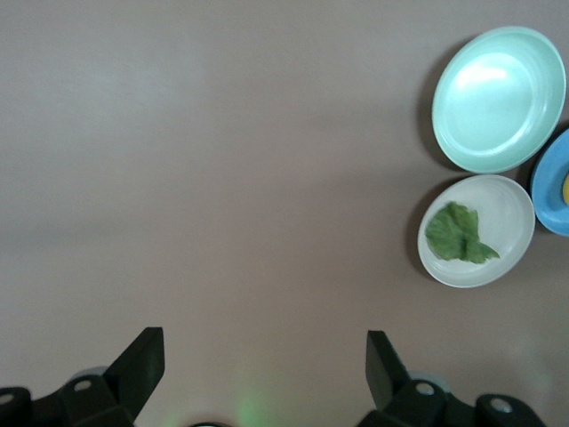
The direct distance between the surface at column 51, row 359 and the surface at column 554, row 196 works out to 90 cm.
The actual distance between the surface at column 551, row 270 and the surface at column 185, row 175 is close to 67 cm.
Measured from the camera, the surface at column 217, row 246 is 55 cm away.
In camera coordinates, the surface at column 316, row 56 has a depth of 47 cm.
The depth of the surface at column 185, row 175 is 51 cm.
